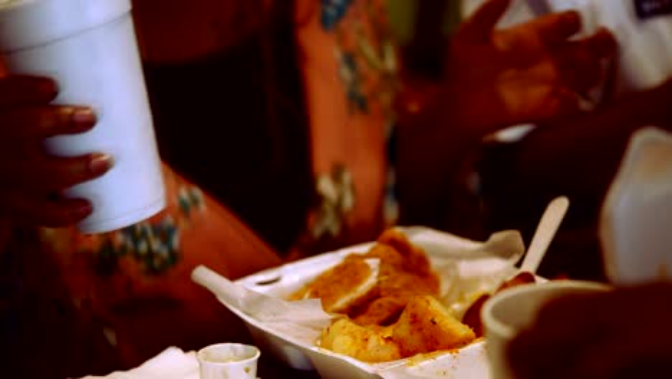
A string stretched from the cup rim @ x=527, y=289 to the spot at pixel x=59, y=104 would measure 44.4 centimeters.
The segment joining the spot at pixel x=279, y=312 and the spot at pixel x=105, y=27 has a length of 33.7 centimeters.
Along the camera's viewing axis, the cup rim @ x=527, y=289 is 92.2 centimeters out.
